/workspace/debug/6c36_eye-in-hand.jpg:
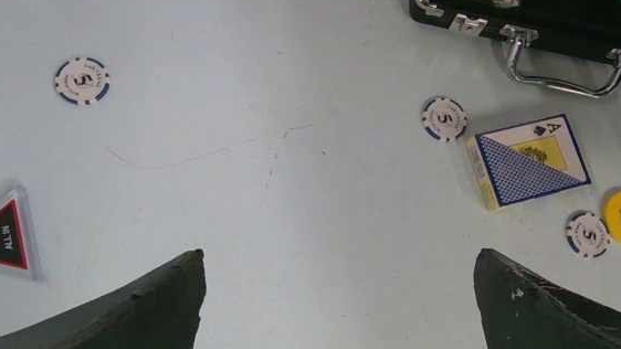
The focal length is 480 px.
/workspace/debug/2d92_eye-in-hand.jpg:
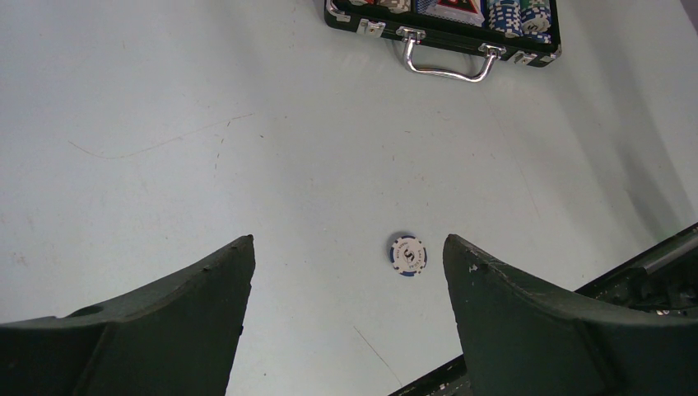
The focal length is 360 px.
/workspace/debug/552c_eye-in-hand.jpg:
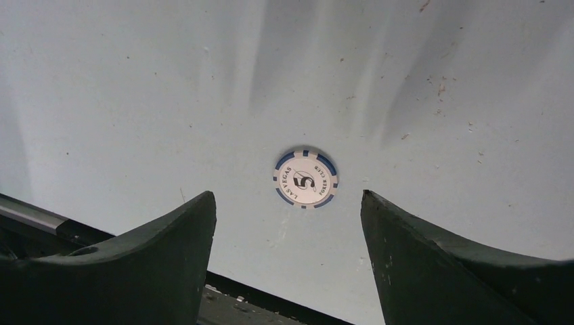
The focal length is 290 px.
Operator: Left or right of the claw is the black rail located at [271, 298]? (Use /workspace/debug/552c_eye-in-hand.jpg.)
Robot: Left, that's it.
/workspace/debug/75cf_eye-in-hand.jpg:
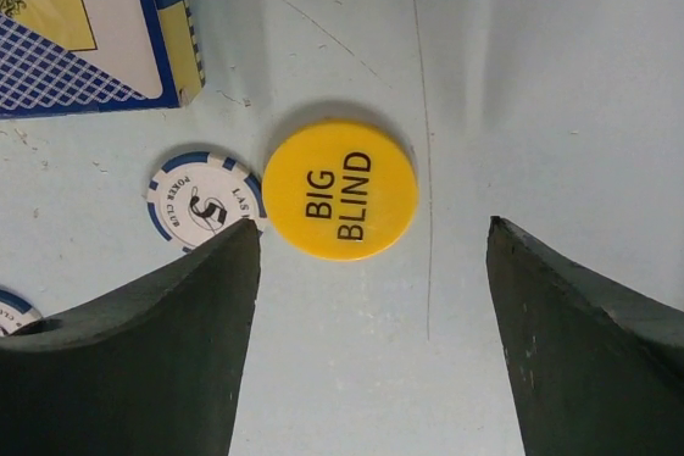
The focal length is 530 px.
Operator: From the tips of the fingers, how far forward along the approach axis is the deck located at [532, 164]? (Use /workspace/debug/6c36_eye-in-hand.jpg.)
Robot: 19.7 cm ahead.
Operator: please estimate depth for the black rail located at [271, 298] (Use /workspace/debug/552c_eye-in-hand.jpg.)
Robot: Looks like 23.9 cm.
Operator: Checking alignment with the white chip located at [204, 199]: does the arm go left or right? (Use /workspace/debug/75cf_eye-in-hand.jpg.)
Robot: Left for the white chip located at [204, 199].
